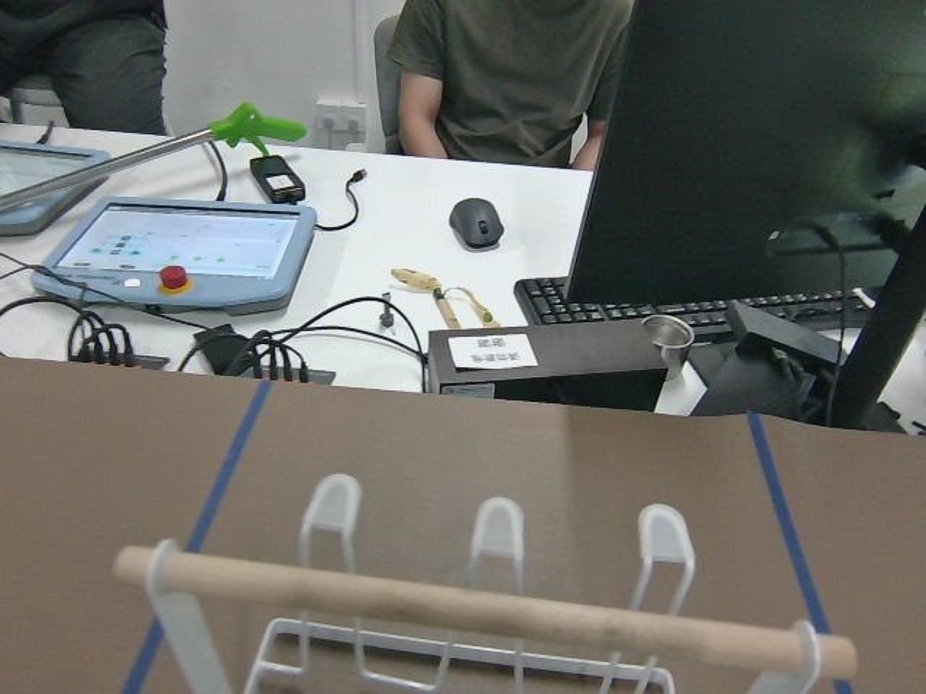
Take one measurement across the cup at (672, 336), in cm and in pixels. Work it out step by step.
Real span ≈ 6.1 cm
Opposite edges: (662, 314), (684, 364)
Apparent span = sqrt((684 - 662)^2 + (364 - 314)^2) = 55 px
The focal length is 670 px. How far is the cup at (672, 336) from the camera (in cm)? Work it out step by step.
Distance = focal length * real span / apparent span = 670 * 6.1 / 55 = 74.3 cm
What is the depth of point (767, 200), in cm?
55.9
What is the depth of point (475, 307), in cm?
82.0
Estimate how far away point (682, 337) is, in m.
0.73
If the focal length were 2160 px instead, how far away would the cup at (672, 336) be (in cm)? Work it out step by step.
Distance = focal length * real span / apparent span = 2160 * 6.1 / 55 = 239.6 cm
